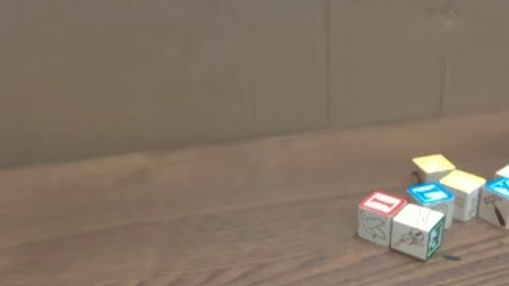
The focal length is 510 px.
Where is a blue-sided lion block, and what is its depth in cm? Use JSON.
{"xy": [432, 195], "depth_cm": 42.1}
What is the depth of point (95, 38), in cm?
56.6
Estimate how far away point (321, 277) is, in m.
0.385
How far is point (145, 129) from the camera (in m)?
0.622
